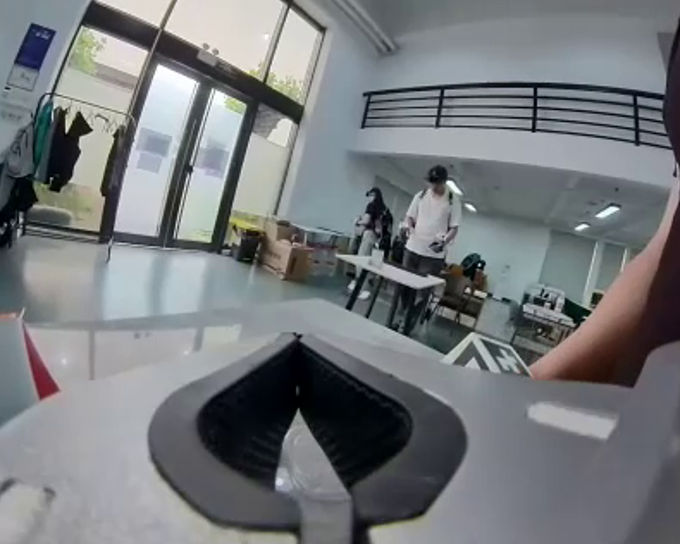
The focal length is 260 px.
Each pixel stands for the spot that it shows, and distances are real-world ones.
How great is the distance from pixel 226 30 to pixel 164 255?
3236mm

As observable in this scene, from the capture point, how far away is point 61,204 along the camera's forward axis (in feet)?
5.972

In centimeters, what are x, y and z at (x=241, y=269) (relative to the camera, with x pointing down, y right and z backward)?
(-0.2, -131.3, -336.9)

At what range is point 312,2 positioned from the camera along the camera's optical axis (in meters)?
2.753

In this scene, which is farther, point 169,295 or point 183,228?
point 183,228

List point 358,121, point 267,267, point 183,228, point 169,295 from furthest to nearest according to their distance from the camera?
point 358,121 → point 267,267 → point 183,228 → point 169,295

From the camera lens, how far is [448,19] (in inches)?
131.91

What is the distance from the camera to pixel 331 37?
3.375 m

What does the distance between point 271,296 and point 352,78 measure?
4219 millimetres

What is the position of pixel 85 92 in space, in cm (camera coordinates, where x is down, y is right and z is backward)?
(-177.9, -267.9, -148.8)

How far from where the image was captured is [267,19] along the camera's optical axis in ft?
8.718

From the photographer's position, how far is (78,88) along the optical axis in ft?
4.632

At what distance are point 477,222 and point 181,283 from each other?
6.604 meters

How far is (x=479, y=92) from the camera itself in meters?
3.358

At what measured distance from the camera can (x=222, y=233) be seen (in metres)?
3.577

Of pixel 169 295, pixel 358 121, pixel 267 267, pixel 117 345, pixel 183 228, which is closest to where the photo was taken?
pixel 117 345

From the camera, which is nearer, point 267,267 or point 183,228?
point 183,228

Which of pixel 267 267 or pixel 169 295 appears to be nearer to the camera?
pixel 169 295

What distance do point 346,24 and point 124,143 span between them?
433.3 centimetres

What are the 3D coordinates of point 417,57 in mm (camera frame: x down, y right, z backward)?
(-3931, 1666, -3867)

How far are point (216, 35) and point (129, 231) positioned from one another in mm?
2906

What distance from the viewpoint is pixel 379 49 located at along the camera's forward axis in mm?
4139

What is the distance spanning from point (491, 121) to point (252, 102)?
3.677 metres
